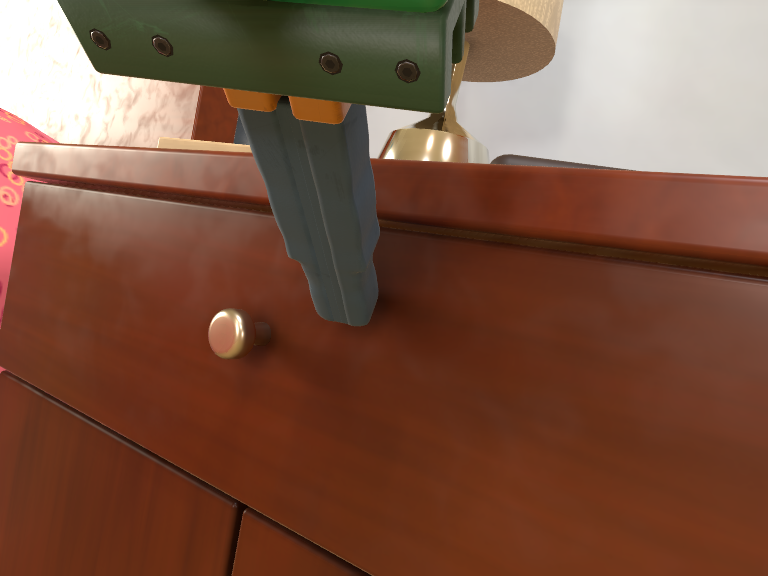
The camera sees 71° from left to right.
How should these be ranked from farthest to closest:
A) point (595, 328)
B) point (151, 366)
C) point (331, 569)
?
point (151, 366) → point (331, 569) → point (595, 328)

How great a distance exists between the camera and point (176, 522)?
0.277 metres

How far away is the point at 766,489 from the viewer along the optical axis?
0.474 ft

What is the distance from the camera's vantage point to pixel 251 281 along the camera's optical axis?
0.835 feet

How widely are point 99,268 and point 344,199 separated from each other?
0.239m

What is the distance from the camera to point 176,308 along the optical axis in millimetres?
282

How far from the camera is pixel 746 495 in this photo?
147 millimetres

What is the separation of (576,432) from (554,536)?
1.36 inches

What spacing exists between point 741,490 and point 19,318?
1.377ft

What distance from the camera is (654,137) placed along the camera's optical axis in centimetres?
53.7

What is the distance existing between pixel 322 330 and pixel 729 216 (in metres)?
0.151

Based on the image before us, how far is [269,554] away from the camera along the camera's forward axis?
0.793 feet

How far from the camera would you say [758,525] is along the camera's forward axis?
145mm

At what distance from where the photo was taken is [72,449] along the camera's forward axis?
0.333 metres

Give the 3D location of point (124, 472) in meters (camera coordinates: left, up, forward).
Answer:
(0.147, -0.105, 0.303)

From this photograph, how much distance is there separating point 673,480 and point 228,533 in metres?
0.198

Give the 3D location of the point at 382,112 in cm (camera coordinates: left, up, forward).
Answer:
(0.2, 23.5, 71.7)

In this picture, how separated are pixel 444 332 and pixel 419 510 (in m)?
0.067

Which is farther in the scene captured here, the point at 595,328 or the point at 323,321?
the point at 323,321

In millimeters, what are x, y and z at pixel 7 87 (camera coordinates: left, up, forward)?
(776, 413, 1103)

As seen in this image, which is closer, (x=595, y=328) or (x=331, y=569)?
(x=595, y=328)

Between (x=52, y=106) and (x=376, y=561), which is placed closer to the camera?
(x=376, y=561)

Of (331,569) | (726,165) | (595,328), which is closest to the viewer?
(595,328)
